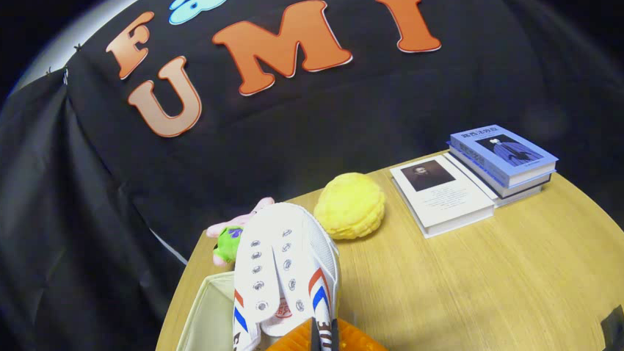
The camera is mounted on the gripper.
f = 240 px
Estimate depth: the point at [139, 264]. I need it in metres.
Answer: ~0.753 m
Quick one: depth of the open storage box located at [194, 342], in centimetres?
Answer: ~20.9 cm
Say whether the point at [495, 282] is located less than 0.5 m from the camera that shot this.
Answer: yes
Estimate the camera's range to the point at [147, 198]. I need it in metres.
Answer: ~0.865 m
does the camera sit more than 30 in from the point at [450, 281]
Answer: no
